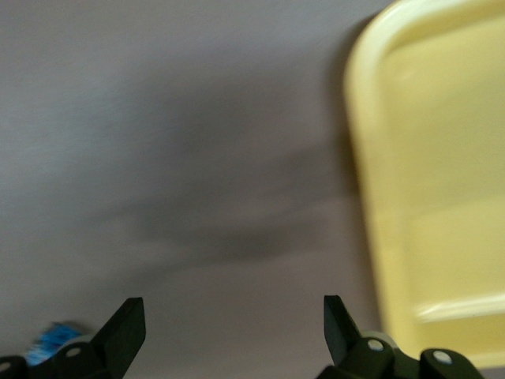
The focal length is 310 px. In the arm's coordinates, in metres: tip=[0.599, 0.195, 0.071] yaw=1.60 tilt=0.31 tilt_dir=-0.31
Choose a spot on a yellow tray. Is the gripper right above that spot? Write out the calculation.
Yellow tray: pixel (424, 74)
Spot straight below the gripper: (248, 233)
Offset right in the picture ~ 0.104 m
Offset up in the picture ~ 0.111 m
Picture right, in the arm's axes = (cos(yaw), sin(yaw)) = (cos(1.60), sin(1.60)) = (-0.029, 1.000)
Picture up, in the arm's axes = (-sin(yaw), cos(yaw)) = (-1.000, -0.029)
Move = offset right * picture right + offset up * picture up = 0.104 * (-0.029, 1.000) + 0.111 * (-1.000, -0.029) = (-0.114, 0.101) m
Goal = tip + move = (0.599, 0.195) + (-0.114, 0.101) = (0.485, 0.296) m
Distance to move = sqrt((-0.114)**2 + 0.101**2) = 0.152 m
Lined up (within 0.02 m)? 0.152 >= 0.02, so no
